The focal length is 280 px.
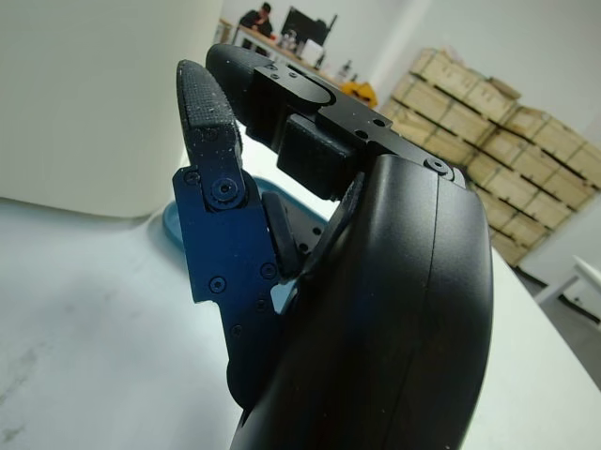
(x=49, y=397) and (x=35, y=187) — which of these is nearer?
(x=49, y=397)

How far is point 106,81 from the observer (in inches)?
5.92

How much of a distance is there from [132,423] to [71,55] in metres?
0.181

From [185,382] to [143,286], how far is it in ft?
0.219

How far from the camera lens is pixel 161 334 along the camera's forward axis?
0.167 metres

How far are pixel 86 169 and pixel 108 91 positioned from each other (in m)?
0.054

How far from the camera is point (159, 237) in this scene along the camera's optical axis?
8.59 inches

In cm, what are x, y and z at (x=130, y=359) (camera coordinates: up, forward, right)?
(-7.4, 15.0, -8.6)

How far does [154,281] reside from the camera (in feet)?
0.623

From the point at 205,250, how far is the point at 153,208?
0.171 meters

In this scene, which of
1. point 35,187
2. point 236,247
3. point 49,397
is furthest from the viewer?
point 35,187

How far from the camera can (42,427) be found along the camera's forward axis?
0.114 metres

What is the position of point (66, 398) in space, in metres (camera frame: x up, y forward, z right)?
(-0.081, 0.125, -0.102)

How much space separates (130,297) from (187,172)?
0.442ft

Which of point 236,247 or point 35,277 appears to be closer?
point 236,247

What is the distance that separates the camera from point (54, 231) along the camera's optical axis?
18.1cm

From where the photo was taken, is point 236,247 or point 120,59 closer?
point 236,247

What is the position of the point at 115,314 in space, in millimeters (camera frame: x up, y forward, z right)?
(-55, 163, -101)

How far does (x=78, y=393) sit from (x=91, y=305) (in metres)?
0.047

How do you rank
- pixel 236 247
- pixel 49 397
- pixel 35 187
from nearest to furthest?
pixel 236 247
pixel 49 397
pixel 35 187

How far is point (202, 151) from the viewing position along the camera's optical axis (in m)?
0.076

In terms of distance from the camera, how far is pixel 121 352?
150mm

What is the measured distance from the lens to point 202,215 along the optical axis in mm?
75
